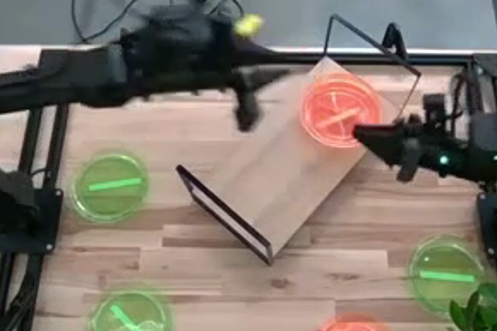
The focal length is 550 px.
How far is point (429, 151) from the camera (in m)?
0.78
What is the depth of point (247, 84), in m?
0.74
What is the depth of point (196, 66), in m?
0.72
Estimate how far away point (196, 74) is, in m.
0.72
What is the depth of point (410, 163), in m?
0.73
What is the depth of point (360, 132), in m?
0.81
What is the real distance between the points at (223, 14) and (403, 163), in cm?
30.9
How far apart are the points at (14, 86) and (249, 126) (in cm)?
29.7
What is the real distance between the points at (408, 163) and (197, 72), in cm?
30.5
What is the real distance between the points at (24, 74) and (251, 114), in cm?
28.5
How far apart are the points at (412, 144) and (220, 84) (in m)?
0.27
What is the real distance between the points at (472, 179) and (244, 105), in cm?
34.6
